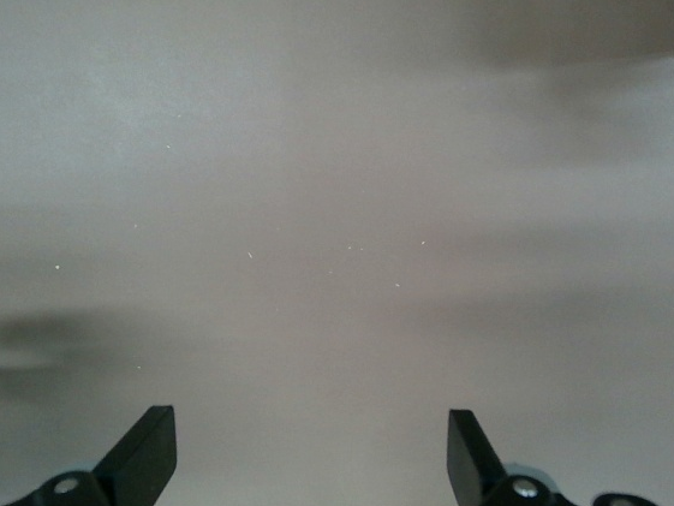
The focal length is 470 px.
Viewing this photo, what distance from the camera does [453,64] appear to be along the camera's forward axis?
46.6 cm

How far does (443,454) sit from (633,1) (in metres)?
0.534

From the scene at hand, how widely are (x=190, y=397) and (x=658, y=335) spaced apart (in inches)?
21.74

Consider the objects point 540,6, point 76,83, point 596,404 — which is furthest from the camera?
point 596,404

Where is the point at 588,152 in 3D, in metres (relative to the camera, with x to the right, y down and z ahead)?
(0.263, -0.106, 0.479)

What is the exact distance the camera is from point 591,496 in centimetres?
56.9

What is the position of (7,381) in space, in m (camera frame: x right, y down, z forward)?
(-0.400, 0.156, 0.568)

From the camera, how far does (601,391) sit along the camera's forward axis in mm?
537

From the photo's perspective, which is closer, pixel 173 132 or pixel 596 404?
pixel 173 132

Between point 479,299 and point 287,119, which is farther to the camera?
point 479,299

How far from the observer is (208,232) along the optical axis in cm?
51.6

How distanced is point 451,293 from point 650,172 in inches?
9.66

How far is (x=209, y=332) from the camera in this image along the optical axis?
54.3cm

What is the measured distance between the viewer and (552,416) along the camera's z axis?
1.796 feet

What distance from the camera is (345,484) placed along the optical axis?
1.906 feet

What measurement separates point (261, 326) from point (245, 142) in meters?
0.207

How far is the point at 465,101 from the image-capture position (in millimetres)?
473

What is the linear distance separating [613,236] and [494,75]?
0.713ft

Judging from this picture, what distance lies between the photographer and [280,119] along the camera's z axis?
48.6cm

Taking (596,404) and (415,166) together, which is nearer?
(415,166)

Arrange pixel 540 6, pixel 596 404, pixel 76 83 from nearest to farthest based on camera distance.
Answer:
pixel 540 6 < pixel 76 83 < pixel 596 404

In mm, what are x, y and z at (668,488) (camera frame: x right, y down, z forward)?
(410, 291, 561)

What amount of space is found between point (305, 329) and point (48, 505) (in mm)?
438
